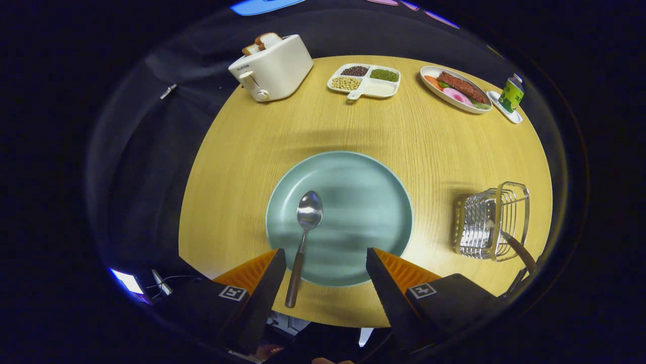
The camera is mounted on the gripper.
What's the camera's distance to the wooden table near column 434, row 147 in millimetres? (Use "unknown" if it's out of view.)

Approximately 226 mm

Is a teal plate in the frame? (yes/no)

Yes

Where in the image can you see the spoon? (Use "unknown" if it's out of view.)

column 304, row 237

